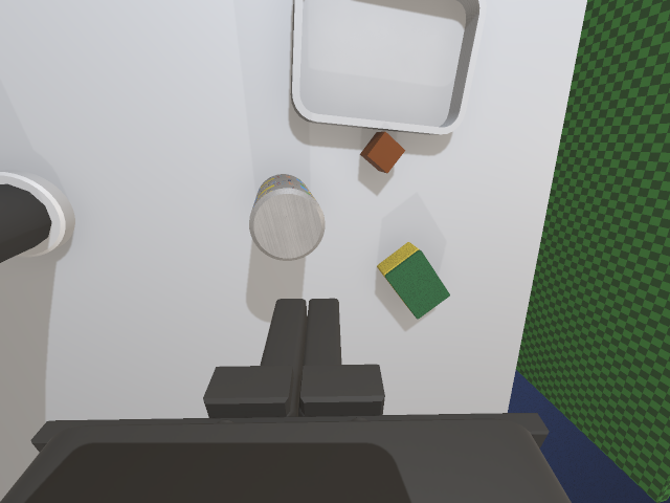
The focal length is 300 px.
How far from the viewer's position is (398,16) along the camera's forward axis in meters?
0.323

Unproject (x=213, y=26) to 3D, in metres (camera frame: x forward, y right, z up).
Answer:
(0.299, -0.122, 0.225)

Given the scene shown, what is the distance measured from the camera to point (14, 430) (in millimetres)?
409

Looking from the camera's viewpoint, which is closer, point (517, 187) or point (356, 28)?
point (356, 28)

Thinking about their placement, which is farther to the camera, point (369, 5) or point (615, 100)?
point (615, 100)

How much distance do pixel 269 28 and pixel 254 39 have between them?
1.8cm

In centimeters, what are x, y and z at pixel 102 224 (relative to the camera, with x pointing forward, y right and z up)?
(34.1, -26.7, 3.1)

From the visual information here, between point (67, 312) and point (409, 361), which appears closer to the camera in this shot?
point (67, 312)

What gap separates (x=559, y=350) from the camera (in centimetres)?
60.4

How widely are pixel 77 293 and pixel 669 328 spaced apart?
0.788 meters

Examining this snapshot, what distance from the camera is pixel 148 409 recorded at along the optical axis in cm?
43.7

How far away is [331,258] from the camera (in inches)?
16.11

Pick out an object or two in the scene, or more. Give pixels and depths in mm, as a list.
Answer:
- tray (385, 62): 336 mm
- can (286, 219): 256 mm
- block (382, 152): 340 mm
- sponge (414, 280): 399 mm

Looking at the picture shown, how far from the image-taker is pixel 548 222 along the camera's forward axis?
23.34 inches

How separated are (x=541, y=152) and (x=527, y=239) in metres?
0.128

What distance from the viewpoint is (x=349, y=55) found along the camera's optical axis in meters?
0.327

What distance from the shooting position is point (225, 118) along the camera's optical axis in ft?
1.077

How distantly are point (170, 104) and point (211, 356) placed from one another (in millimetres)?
326
